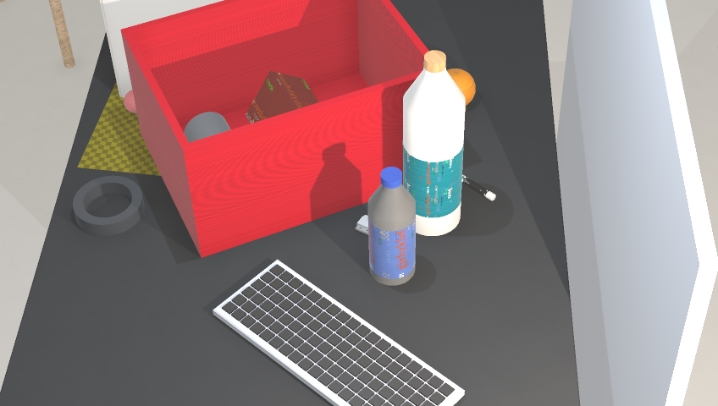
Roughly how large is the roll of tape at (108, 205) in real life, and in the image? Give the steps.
True size ≈ 10.6 cm
Edge pixels: (74, 214), (143, 197)
Size in the image = √((143 - 74)² + (214 - 197)²) = 71 px
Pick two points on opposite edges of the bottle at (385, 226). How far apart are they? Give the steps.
True size ≈ 6.5 cm
Edge pixels: (368, 226), (415, 226)
Size in the image = 415 - 368 = 47 px
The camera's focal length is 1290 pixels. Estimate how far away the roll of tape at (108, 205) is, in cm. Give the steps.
Distance from the camera = focal length × true size / size in the image = 1290 × 10.6 / 71 = 192.6 cm
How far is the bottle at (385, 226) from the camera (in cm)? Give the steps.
Distance from the camera = focal length × true size / size in the image = 1290 × 6.5 / 47 = 178.4 cm
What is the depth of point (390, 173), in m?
1.76
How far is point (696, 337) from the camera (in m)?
1.44
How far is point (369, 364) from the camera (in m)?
1.76
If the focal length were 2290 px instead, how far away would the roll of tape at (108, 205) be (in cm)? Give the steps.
Distance from the camera = focal length × true size / size in the image = 2290 × 10.6 / 71 = 341.9 cm
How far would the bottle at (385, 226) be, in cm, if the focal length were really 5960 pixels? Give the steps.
Distance from the camera = focal length × true size / size in the image = 5960 × 6.5 / 47 = 824.3 cm
